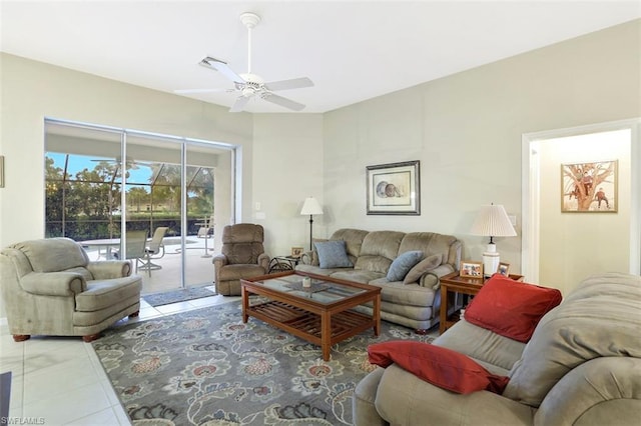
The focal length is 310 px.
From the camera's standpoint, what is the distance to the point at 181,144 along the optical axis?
4.97m

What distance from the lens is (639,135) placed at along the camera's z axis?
2.76 m

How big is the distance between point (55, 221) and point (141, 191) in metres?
1.09

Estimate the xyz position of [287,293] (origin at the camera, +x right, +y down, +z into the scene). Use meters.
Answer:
(-0.32, 0.79, 3.02)

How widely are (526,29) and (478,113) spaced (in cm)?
99

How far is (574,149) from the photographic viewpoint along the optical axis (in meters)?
3.93

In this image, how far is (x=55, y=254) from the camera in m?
3.29

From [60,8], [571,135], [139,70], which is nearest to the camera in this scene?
[60,8]

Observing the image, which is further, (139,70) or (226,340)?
(139,70)

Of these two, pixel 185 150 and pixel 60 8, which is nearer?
pixel 60 8

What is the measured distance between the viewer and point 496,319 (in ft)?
6.95

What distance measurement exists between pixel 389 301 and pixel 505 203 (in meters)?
1.75

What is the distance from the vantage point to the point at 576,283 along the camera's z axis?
3.85 meters

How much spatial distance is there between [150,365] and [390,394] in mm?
2205

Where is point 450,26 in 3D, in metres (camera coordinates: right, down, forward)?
(1.20, -1.73, 2.85)

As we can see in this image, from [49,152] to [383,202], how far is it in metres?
4.50

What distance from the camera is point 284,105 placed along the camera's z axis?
3.22m

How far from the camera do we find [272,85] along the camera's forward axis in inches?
106

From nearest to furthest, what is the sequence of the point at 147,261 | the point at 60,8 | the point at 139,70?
the point at 60,8 → the point at 139,70 → the point at 147,261

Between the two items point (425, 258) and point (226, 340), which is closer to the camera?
point (226, 340)

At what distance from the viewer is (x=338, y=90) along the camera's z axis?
4461 millimetres

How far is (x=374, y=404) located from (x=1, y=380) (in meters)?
1.55

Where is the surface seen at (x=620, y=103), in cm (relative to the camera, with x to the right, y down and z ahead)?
(277, -101, 284)
